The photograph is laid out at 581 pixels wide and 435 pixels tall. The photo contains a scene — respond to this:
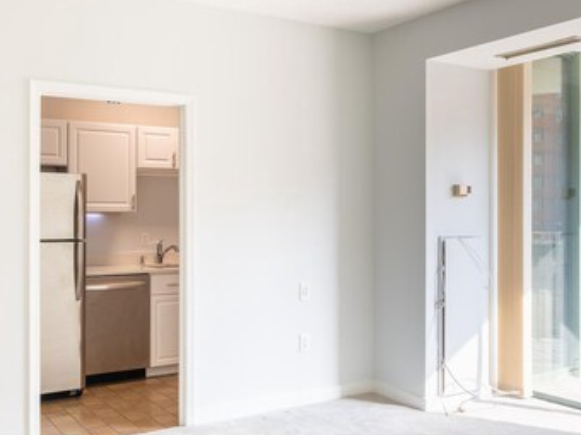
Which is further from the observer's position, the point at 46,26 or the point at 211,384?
the point at 211,384

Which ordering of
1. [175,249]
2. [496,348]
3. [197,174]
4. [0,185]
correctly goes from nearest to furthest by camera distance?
[0,185] → [197,174] → [496,348] → [175,249]

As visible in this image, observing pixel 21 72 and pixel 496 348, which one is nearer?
pixel 21 72

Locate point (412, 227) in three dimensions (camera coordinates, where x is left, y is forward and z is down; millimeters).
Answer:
(-838, 4485, 73)

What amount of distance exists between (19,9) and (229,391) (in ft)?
8.87

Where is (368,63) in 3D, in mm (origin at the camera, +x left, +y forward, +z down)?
(-571, 4796, -1172)

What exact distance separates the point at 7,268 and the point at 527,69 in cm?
386

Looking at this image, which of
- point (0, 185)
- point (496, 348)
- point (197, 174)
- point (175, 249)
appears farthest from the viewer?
point (175, 249)

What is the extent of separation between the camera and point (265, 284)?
13.9 feet

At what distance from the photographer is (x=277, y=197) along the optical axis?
14.1 ft

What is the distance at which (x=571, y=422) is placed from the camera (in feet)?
14.1

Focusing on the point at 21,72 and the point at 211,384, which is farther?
the point at 211,384

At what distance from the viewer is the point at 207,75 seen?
3.96 meters

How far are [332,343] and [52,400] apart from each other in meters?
2.10

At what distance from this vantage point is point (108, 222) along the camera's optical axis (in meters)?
5.42

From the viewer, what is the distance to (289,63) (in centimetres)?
436

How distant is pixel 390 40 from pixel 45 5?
2508 mm

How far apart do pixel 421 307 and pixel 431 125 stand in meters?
1.27

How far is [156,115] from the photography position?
575cm

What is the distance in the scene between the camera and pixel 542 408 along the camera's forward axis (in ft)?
15.0

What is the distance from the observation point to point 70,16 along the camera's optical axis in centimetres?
340

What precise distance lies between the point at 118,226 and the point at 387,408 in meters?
2.79

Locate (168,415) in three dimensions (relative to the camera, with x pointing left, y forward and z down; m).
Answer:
(0.83, 4.05, 1.34)
